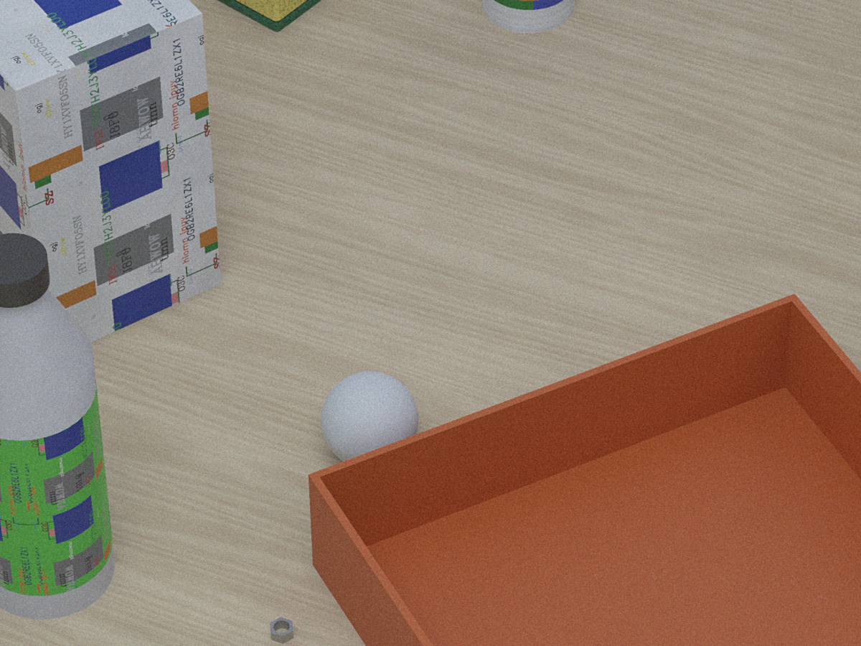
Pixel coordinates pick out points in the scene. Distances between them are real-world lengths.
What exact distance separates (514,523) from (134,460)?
0.17m

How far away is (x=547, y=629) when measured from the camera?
1.60m

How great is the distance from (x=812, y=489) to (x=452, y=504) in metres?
0.16

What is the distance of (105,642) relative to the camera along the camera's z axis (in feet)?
5.26

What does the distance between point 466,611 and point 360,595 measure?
53 mm

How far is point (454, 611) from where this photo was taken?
5.284ft

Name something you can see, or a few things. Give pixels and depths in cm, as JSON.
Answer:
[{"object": "ball", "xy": [367, 414], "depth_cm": 164.6}]

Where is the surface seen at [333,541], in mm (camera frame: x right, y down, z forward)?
(-41, 93, 1594)

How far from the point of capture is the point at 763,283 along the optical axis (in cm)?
175.8

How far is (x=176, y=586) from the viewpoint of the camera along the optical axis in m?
1.63

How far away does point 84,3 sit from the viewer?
5.418 ft

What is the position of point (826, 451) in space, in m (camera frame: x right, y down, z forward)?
(0.176, 0.057, 1.676)

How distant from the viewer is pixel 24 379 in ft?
4.99

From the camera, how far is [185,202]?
171.4 centimetres

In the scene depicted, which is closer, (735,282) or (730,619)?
(730,619)

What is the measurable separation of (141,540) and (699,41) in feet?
1.39

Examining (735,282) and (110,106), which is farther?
(735,282)
